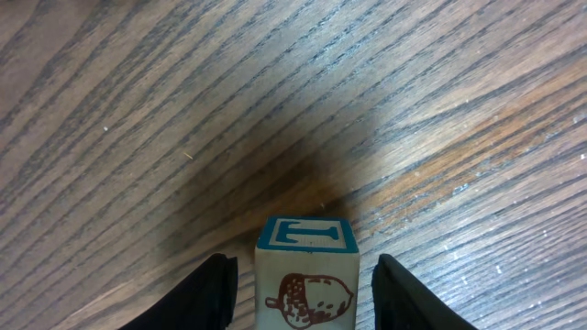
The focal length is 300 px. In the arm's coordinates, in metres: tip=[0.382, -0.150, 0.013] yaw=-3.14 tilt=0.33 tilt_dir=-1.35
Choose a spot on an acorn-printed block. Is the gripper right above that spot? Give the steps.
Acorn-printed block: at (306, 251)
Where the gripper would land: (291, 270)
Offset right in the image ≈ 0.005 m
Offset up in the image ≈ 0.011 m
Image right, in the arm's axes = (cos(yaw), sin(yaw)) = (cos(-3.14), sin(-3.14)) = (-1.000, -0.002)
Image up, in the arm's axes = (-sin(yaw), cos(yaw)) = (0.002, -1.000)
Move = offset right * image right + offset up * image up = 0.005 * (-1.000, -0.002) + 0.011 * (0.002, -1.000) = (-0.005, -0.011) m
Goal = tip + move = (0.382, -0.150) + (-0.005, -0.011) = (0.377, -0.161) m
Length of the move = sqrt((-0.005)^2 + (-0.011)^2) = 0.012 m
Lined up (within 0.02 m)? 0.012 < 0.02, so yes
